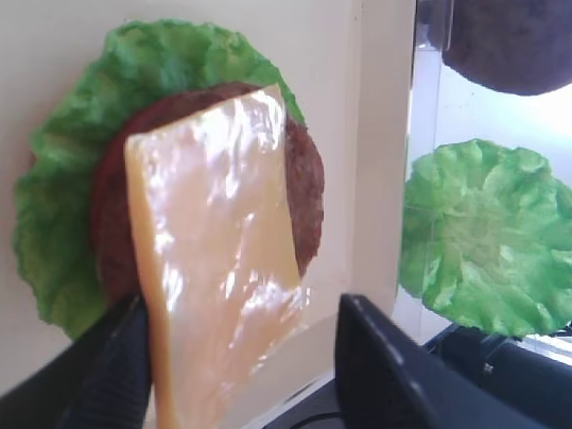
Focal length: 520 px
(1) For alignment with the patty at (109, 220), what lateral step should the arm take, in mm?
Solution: left by 38 millimeters
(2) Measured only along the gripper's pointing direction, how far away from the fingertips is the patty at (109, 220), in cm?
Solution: 3.0 centimeters
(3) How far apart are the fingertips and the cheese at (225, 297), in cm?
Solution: 1.3 centimeters
